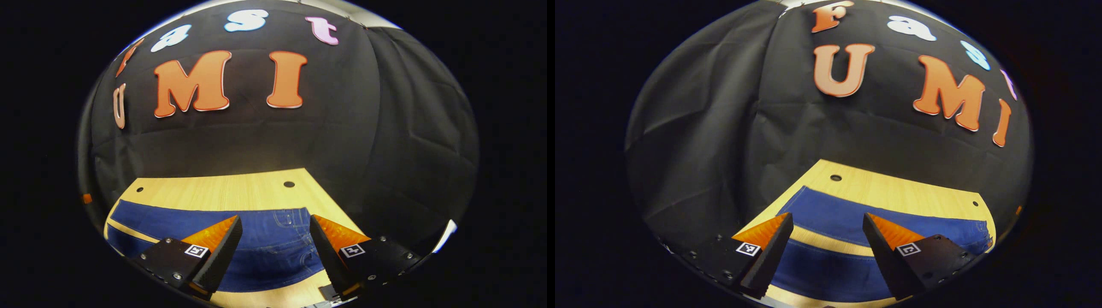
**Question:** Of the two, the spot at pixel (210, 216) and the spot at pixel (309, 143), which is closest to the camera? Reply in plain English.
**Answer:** Checking the spot at pixel (210, 216) against the spot at pixel (309, 143), the one with less depth is the spot at pixel (210, 216).

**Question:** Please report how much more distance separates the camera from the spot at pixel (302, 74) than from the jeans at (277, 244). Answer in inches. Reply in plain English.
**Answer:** The depth gap between the jeans at (277, 244) and the farther spot at pixel (302, 74) is 7.0 inches.

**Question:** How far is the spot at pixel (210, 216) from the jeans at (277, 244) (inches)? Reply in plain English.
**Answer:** The distance of the spot at pixel (210, 216) from the jeans at (277, 244) is about 9.9 inches.

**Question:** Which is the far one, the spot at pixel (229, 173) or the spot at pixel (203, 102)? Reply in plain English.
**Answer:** Of the pair the spot at pixel (229, 173) and the spot at pixel (203, 102), the one farther out is the spot at pixel (229, 173).

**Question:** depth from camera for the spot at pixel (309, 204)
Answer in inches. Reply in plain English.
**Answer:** The range from the camera to the spot at pixel (309, 204) is 18.8 inches.

